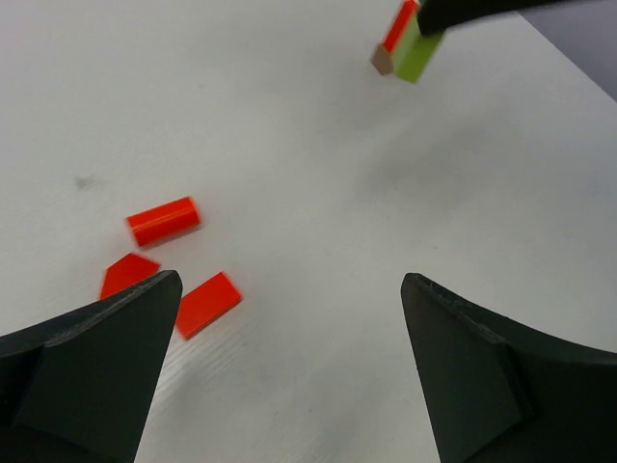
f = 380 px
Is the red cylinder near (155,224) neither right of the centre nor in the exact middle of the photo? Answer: Yes
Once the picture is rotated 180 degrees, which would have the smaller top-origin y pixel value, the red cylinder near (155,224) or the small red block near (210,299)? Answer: The small red block
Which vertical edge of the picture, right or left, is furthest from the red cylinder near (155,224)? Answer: Right
